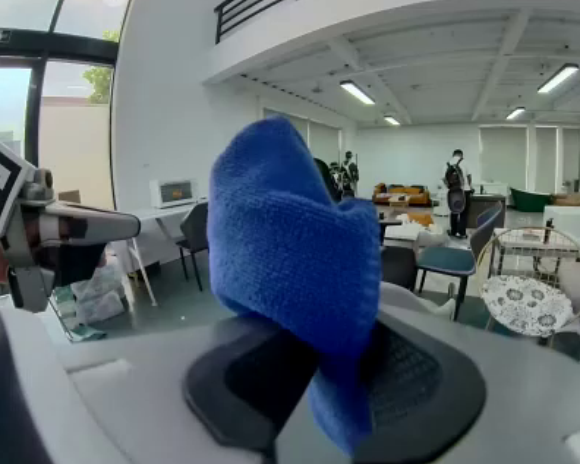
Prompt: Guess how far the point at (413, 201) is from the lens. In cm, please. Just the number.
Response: 521.7

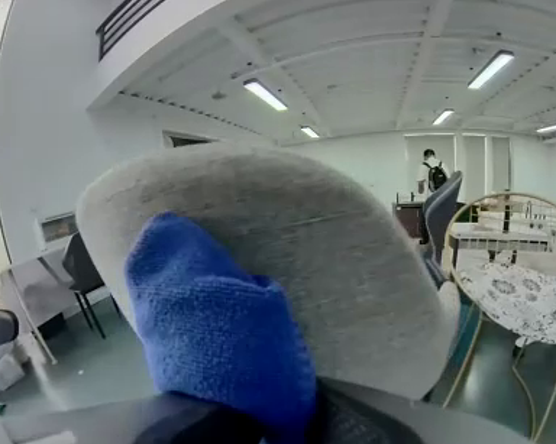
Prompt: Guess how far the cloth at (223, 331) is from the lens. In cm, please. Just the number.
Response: 6.8

